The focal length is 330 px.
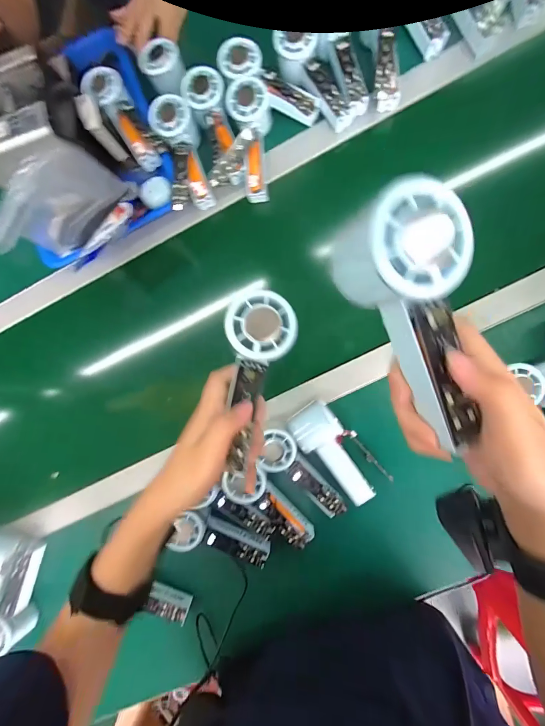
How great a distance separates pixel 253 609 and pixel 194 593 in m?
0.101

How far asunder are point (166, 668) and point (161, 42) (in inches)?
37.97

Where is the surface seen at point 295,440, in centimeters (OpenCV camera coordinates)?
(3.0, 10.1, 43.1)

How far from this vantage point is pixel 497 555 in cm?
23.9

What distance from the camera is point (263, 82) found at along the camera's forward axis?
0.449 metres

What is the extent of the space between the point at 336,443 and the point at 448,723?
0.286 m

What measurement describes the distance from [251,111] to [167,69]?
141 mm

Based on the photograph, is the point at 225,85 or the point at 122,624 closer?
the point at 122,624

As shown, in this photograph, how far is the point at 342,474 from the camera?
445mm

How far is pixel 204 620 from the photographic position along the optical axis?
18.64 inches

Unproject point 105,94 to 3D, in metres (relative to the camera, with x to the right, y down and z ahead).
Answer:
(-0.242, -0.390, 0.481)

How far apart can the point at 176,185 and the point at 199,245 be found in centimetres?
15.6

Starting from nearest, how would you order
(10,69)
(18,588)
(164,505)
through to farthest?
(164,505), (10,69), (18,588)

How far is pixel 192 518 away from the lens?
0.442 m

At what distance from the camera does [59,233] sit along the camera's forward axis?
1.700ft

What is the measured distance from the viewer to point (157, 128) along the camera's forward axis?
47.2 centimetres

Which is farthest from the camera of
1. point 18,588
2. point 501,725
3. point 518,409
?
point 18,588

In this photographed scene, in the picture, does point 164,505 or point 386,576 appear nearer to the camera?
point 164,505

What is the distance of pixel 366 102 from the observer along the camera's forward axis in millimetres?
465

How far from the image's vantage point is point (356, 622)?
42.8 centimetres

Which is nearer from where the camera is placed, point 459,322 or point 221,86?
point 459,322

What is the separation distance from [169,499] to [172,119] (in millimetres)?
498

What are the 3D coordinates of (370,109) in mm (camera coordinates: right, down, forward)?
(139, -361, 471)
